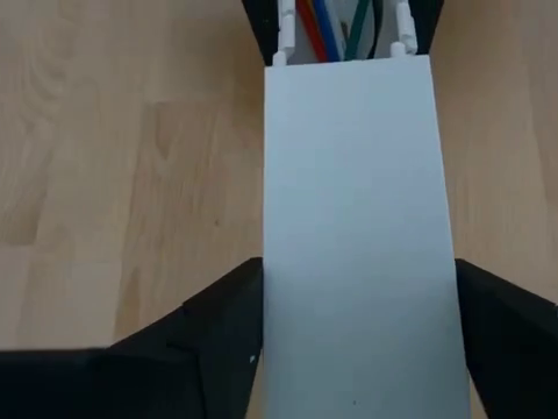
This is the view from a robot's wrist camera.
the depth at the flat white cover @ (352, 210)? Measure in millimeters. Roughly 100 mm.
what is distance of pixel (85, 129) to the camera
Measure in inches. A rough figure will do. It's 8 in away.
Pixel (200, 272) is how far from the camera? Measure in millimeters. It's about 165 mm away.
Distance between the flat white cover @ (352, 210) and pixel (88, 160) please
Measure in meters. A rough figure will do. About 0.14 m apart.
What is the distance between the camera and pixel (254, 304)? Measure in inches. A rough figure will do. Somewhere near 4 in.
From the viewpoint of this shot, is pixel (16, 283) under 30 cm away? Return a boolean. true
